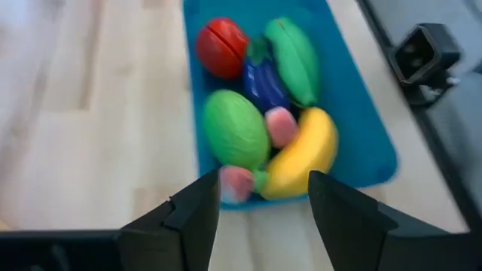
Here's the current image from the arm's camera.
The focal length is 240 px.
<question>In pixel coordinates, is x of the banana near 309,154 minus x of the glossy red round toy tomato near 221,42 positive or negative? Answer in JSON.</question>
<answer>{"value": "positive"}</answer>
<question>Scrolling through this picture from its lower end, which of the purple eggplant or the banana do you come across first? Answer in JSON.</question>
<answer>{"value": "the banana"}</answer>
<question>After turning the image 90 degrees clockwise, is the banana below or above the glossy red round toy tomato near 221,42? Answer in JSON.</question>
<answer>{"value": "below"}</answer>
